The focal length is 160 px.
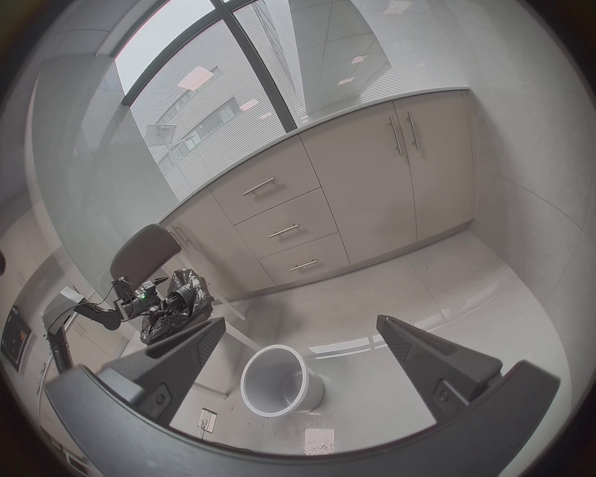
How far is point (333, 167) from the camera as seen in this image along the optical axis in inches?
22.66

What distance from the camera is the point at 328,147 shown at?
1.762 ft

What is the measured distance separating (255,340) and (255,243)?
559 millimetres

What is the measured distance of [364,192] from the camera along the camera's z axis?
617 mm

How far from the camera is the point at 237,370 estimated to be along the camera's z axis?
67.6 centimetres

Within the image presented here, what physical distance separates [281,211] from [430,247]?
86.5 centimetres

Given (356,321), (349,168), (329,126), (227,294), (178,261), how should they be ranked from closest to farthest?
(329,126) → (349,168) → (356,321) → (178,261) → (227,294)

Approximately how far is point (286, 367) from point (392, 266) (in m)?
0.736

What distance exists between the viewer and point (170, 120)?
863 mm

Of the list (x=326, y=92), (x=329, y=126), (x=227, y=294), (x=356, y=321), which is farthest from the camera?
(x=227, y=294)

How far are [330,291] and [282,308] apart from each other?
12.20 inches

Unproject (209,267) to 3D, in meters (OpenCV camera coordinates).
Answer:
(-0.552, 0.179, 0.924)

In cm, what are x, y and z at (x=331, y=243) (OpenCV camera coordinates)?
(16.6, 2.4, 76.7)

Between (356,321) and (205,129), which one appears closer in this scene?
(356,321)

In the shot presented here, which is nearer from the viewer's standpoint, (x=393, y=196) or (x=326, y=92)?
(x=393, y=196)

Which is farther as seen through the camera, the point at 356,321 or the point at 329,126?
the point at 356,321

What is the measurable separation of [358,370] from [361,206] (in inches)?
26.22

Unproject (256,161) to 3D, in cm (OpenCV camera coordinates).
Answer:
(-15.9, -29.9, 58.1)

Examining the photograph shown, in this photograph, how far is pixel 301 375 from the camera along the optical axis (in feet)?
1.801

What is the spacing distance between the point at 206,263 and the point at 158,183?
3.091 feet

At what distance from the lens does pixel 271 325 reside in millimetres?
859

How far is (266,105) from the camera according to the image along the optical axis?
32.94 inches

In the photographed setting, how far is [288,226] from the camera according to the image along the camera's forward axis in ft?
2.397
